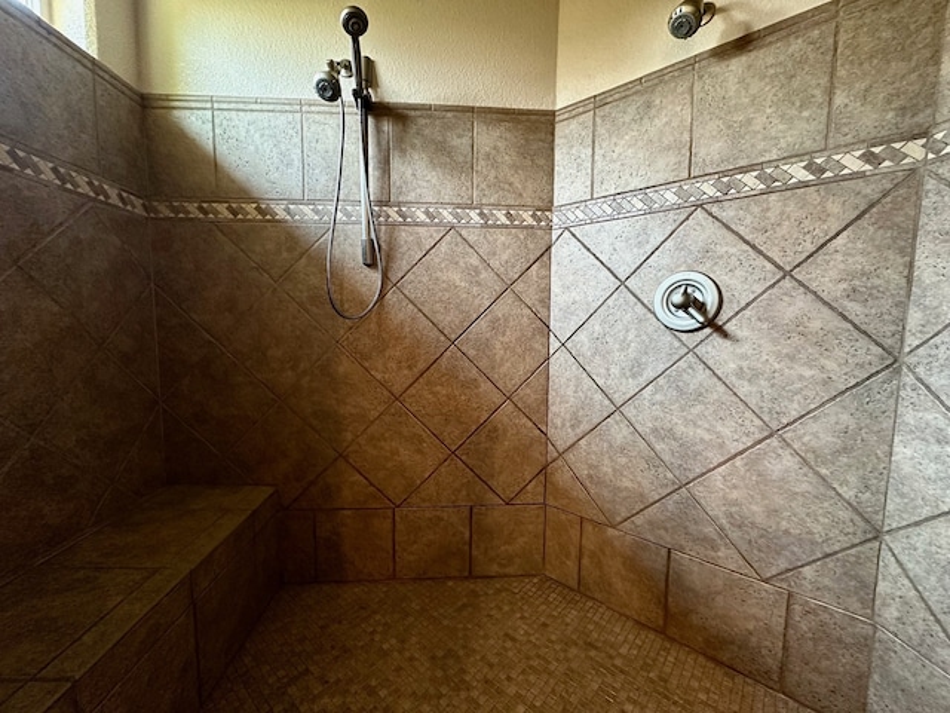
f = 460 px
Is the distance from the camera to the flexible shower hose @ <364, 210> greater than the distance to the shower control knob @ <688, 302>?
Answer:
yes
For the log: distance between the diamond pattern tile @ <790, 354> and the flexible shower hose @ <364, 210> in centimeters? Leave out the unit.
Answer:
119
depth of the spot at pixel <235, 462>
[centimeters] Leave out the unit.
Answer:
146
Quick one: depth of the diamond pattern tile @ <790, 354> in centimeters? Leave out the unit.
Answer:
107
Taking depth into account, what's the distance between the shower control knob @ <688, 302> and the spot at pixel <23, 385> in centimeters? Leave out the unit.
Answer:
159
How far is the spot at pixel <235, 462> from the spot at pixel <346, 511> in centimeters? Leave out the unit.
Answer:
39
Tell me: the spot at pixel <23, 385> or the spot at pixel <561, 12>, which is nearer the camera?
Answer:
spot at pixel <23, 385>
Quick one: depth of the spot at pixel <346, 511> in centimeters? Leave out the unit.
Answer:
149
